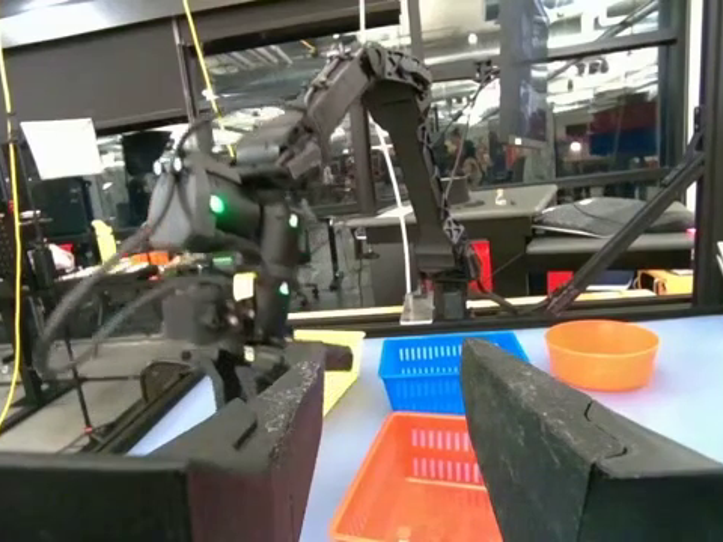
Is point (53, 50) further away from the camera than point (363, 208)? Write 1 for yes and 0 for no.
1
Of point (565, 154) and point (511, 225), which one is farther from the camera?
point (565, 154)
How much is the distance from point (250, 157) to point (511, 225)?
~2.5 feet
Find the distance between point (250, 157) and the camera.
~1.4 feet
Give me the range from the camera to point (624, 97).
~10.6 feet
